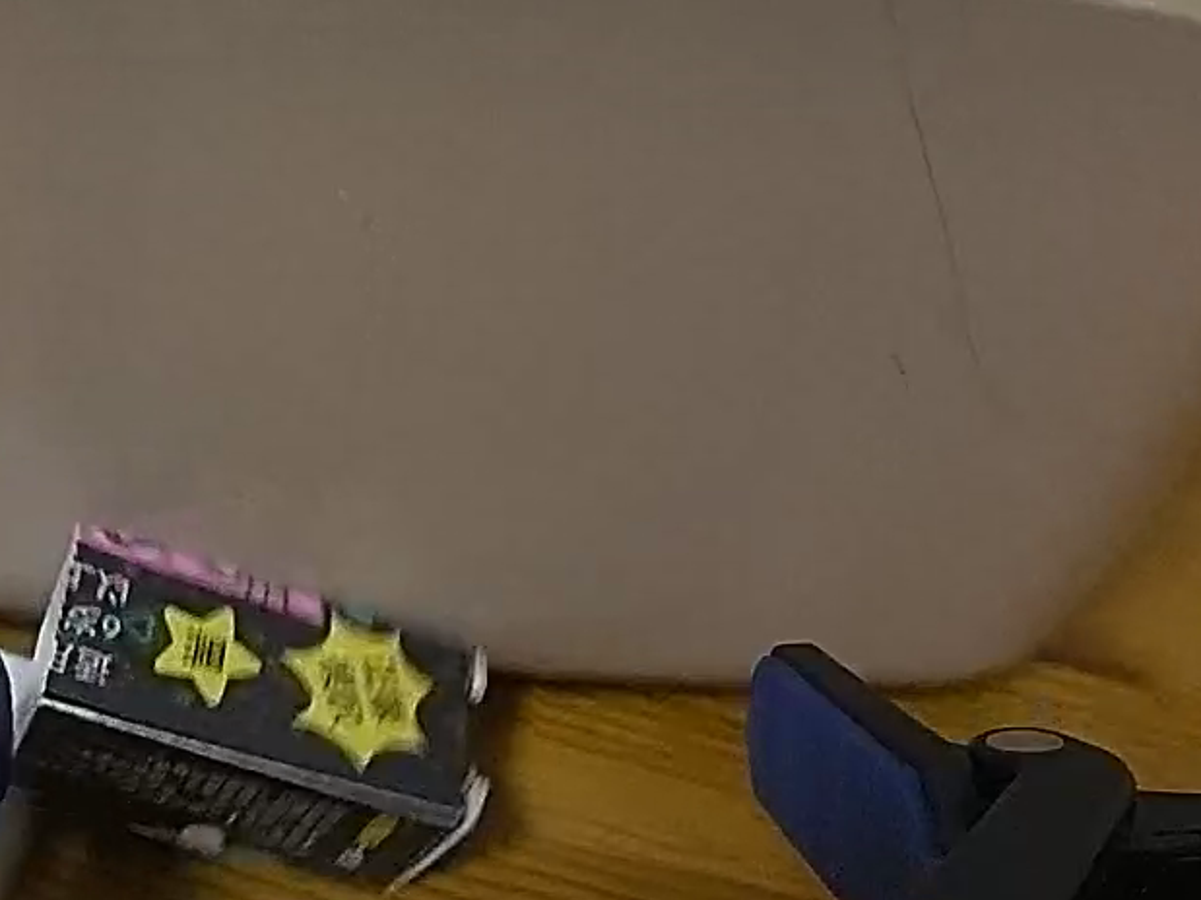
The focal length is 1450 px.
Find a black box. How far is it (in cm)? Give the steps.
Position in the image: (220, 708)
Opposite edges: (43, 657), (485, 792)
Size in the image = √((485 - 43)² + (792 - 657)²) = 462 px
Physical size ≈ 5.2 cm
Distance from the camera = focal length × physical size / size in the image = 1450 × 5.2 / 462 = 16.3 cm
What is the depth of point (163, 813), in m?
0.161
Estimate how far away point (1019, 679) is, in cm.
19.8
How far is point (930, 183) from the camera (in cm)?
12.1
